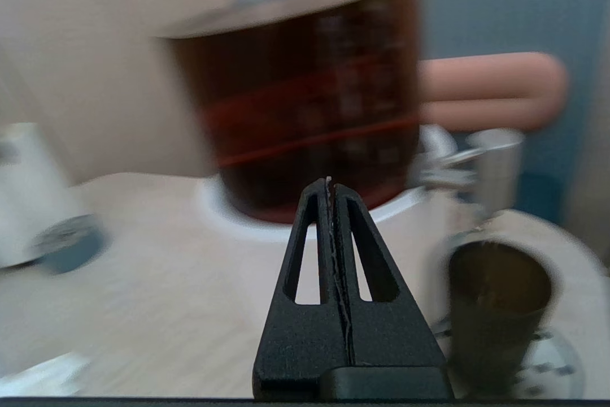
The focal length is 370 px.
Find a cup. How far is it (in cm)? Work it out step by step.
Location: (499, 280)
Edge pixels: (458, 373), (514, 247)
Apparent size = sqrt((514 - 458)^2 + (373 - 247)^2) = 138 px
True size ≈ 12.3 cm
Depth = focal length * true size / apparent size = 370 * 12.3 / 138 = 33.0 cm
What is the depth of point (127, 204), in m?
0.919
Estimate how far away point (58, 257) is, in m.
0.726
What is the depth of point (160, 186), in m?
0.955
